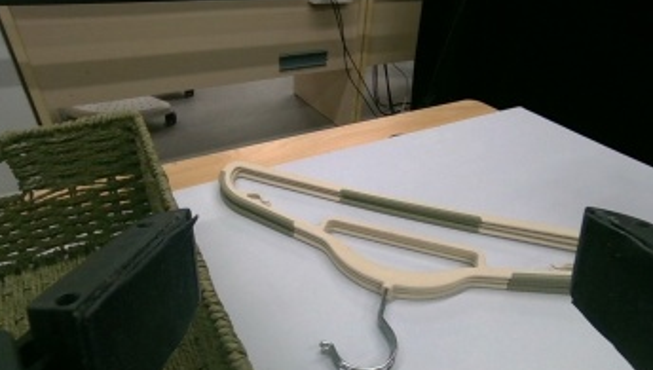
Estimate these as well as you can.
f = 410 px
Query: How far would I have to move to get from the spot at (644,333) to the basket near (63,202) in a straight line? Use cm. No need to be exact. Format: JSON
Result: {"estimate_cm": 38}
